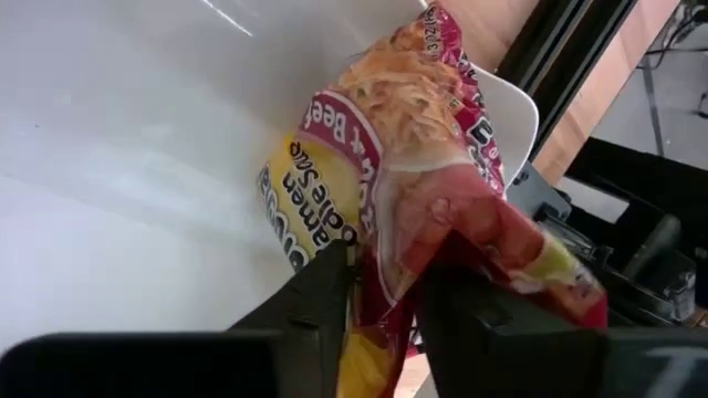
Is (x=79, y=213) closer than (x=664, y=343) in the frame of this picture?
No

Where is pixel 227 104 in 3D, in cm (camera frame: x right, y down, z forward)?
(-5.4, -4.1, 15.8)

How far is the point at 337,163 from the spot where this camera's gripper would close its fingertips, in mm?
33

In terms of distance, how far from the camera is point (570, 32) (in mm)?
235

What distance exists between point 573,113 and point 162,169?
1.028 feet

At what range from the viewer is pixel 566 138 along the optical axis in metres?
0.317

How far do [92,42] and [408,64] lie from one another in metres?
0.111

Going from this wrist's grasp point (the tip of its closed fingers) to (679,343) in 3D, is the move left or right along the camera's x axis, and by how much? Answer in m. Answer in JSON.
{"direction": "right", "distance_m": 0.022}

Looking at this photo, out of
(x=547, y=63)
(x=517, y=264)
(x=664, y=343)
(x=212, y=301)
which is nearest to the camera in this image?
(x=664, y=343)

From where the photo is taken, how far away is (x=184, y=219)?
17.2 centimetres

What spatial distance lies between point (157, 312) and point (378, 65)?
6.48 inches

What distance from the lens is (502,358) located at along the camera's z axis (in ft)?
0.178

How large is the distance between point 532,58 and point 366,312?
0.218 meters

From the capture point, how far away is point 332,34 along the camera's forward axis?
0.550ft

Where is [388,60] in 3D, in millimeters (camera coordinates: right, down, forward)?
(12, -46, 120)

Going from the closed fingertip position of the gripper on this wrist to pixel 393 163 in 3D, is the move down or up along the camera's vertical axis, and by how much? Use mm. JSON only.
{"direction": "up", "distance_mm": 27}

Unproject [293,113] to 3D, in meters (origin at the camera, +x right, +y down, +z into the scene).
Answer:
(-0.028, -0.040, 0.173)

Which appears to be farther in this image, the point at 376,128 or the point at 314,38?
the point at 314,38

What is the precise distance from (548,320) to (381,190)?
4.8cm

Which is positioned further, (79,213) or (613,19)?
(613,19)

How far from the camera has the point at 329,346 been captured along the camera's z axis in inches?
2.76

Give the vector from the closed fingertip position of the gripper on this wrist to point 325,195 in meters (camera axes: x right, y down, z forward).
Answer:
(-0.019, -0.019, 0.006)

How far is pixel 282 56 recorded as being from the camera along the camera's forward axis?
16.1 cm

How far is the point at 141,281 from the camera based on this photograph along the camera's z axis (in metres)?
0.175

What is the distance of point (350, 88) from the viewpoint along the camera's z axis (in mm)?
115

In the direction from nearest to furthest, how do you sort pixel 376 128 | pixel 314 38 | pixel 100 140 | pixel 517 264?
pixel 517 264
pixel 376 128
pixel 100 140
pixel 314 38

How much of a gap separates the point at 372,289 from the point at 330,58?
12.2cm
